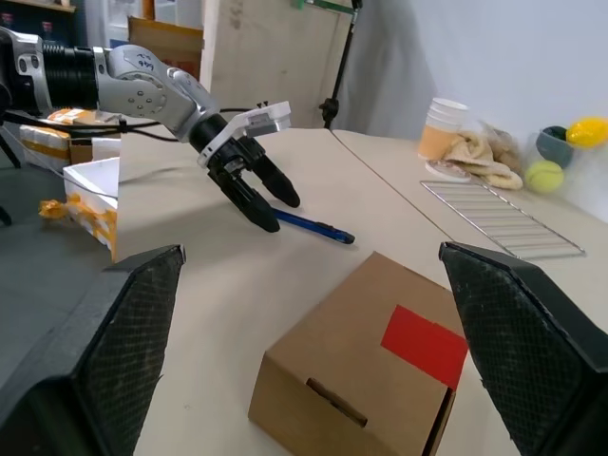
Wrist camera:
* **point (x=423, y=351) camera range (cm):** 22.4
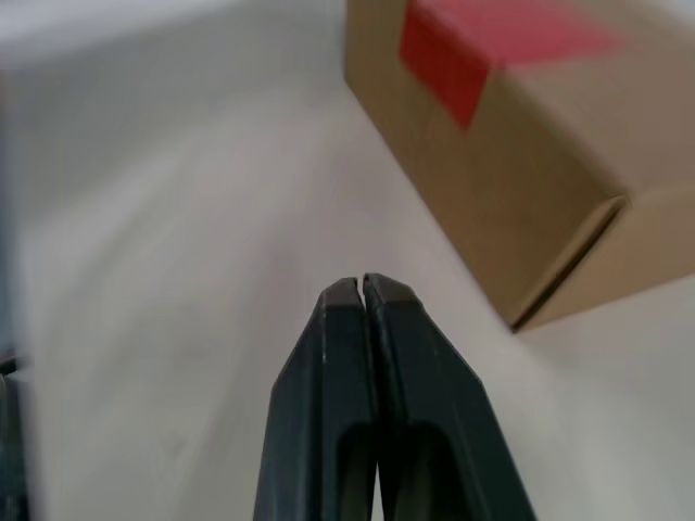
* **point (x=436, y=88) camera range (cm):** 14.3
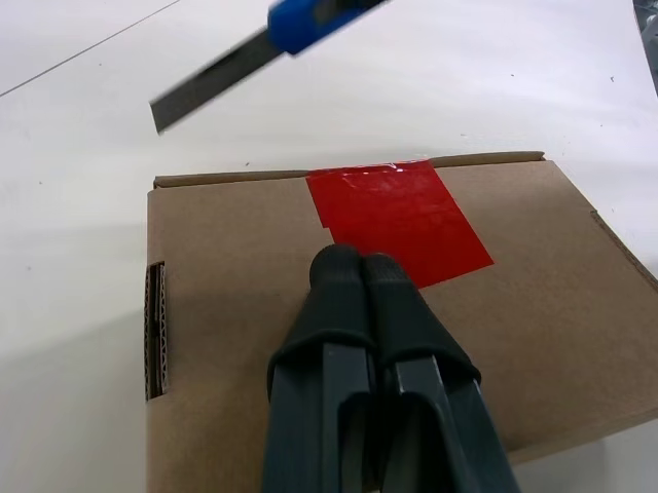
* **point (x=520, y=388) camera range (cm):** 9.6
